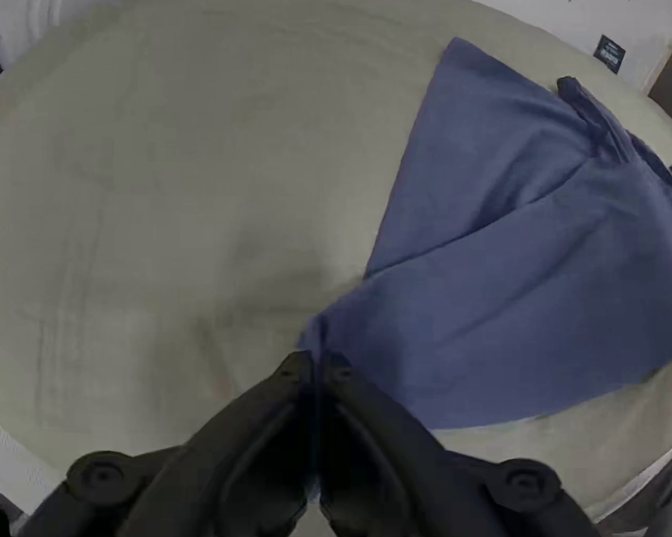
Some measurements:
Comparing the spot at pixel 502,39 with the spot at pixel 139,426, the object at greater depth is the spot at pixel 502,39.
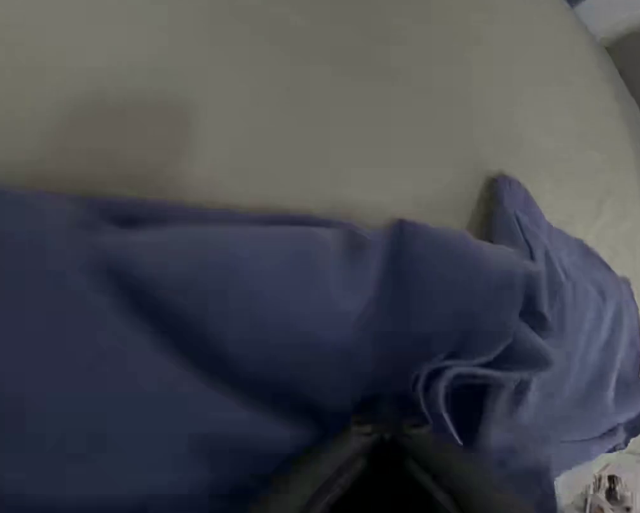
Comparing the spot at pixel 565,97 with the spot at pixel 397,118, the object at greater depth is the spot at pixel 565,97.
